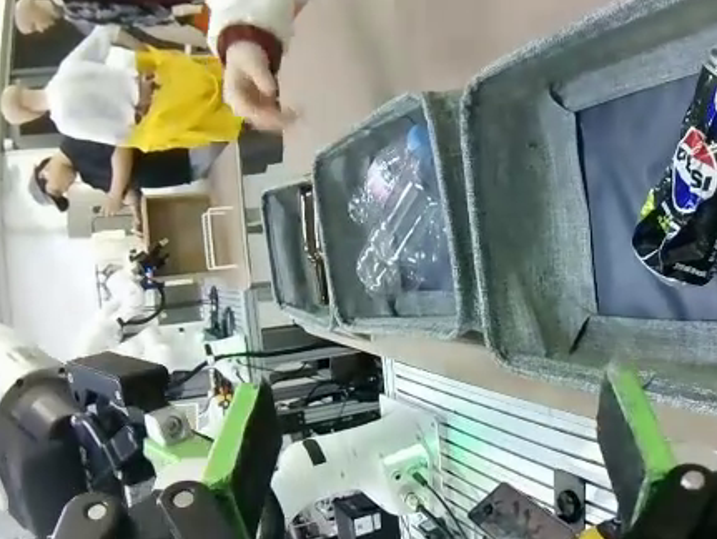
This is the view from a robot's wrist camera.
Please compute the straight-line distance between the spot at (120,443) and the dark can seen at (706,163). 32.9 cm
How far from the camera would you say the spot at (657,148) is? 36.4 cm
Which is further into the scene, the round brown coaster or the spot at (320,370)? not in this picture
